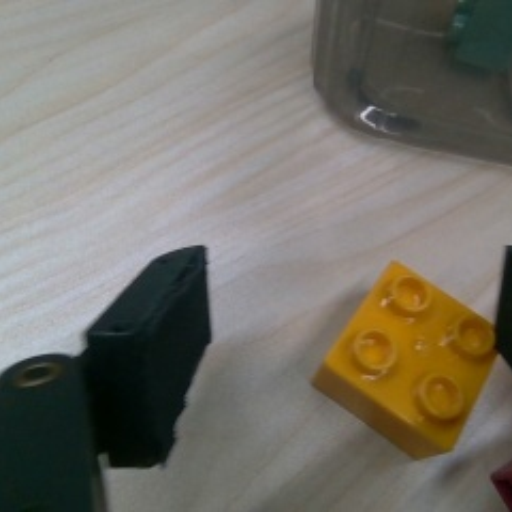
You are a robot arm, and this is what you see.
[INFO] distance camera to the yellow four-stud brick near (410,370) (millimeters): 99
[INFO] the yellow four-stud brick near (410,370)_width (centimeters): 3.1
